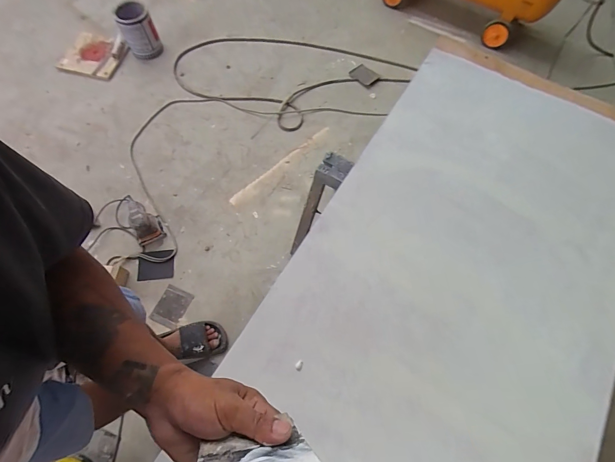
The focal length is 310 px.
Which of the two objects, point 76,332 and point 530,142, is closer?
point 76,332

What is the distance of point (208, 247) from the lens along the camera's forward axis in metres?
1.266

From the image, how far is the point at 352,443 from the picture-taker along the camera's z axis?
19.70 inches

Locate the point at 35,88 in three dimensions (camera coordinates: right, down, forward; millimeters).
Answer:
(-1266, -662, 1439)

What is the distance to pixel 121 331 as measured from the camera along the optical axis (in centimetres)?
31.9

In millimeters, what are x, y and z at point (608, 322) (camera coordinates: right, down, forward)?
(558, 170, 574)

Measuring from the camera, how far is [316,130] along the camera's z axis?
153.3cm

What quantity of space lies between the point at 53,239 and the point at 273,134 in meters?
1.269

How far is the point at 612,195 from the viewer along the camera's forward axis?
67.8 centimetres

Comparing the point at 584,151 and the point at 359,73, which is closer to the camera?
the point at 584,151

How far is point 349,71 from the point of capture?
164.7cm

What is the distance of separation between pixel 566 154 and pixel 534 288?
1.142 ft

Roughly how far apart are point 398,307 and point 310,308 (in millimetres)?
170

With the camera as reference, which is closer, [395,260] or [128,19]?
[395,260]

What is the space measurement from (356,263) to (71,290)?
44.5cm

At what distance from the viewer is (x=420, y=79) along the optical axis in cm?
80.4

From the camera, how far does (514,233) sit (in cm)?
64.6

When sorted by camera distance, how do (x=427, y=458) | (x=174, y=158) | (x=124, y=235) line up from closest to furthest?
(x=427, y=458) → (x=124, y=235) → (x=174, y=158)

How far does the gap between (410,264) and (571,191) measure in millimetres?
411

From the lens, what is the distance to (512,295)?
23.77 inches

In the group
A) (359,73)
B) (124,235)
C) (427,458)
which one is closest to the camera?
(427,458)

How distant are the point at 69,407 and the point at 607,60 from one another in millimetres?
2893

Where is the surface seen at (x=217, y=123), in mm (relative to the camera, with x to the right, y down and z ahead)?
(-434, -516, 1486)
